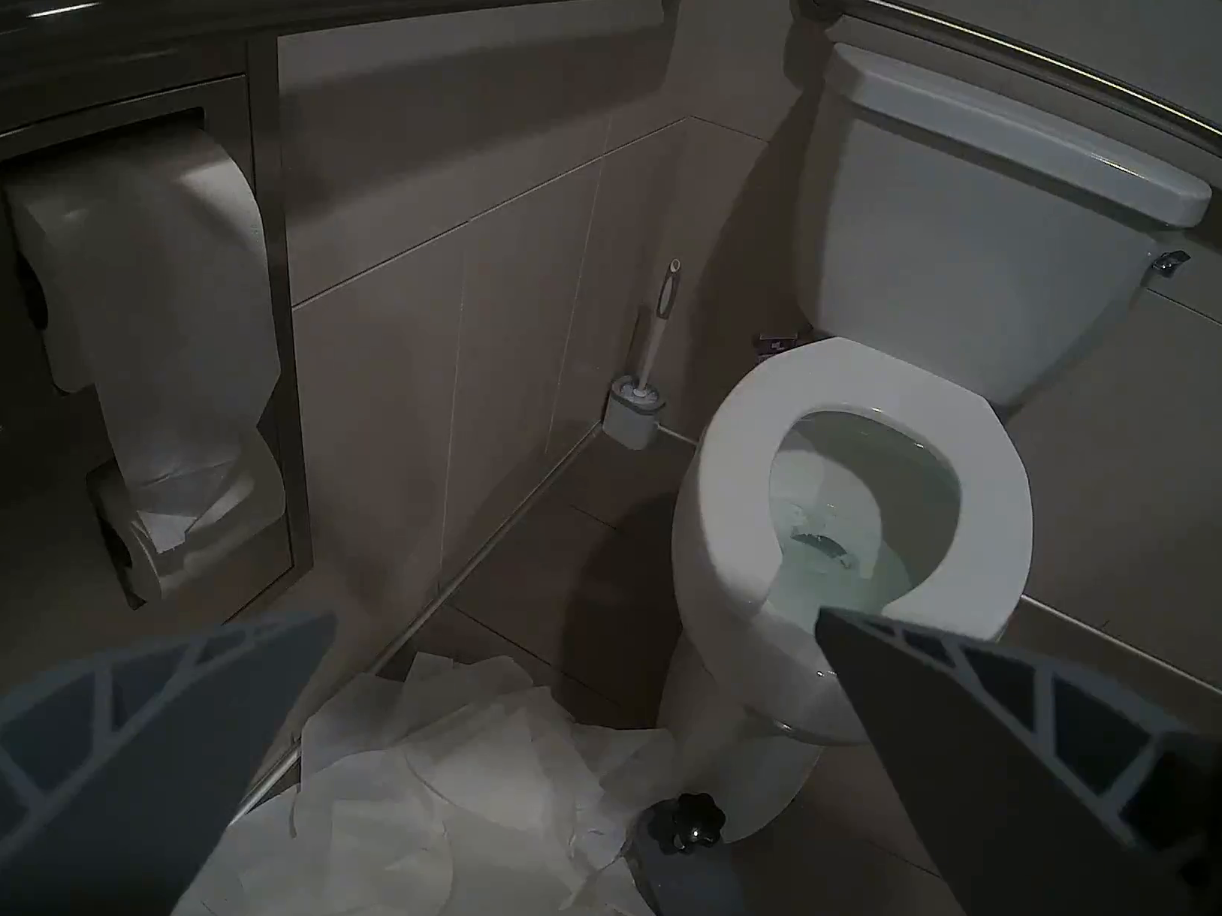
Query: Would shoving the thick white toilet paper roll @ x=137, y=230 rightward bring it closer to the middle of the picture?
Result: yes
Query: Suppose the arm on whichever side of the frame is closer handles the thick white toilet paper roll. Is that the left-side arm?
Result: yes
